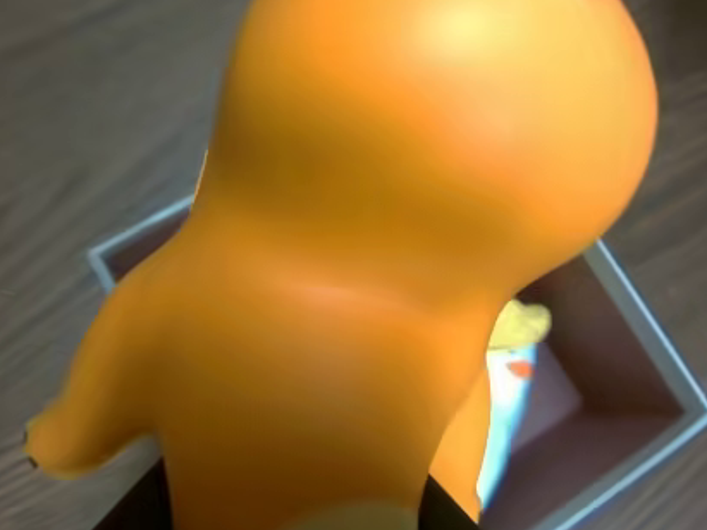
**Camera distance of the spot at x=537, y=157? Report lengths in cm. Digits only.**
6.8

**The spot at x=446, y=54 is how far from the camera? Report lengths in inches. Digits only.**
2.5

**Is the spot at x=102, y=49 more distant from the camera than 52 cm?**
no

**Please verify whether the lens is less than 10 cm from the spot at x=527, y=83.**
yes

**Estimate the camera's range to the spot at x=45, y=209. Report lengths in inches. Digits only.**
11.9

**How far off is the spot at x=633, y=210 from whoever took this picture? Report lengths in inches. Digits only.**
14.3

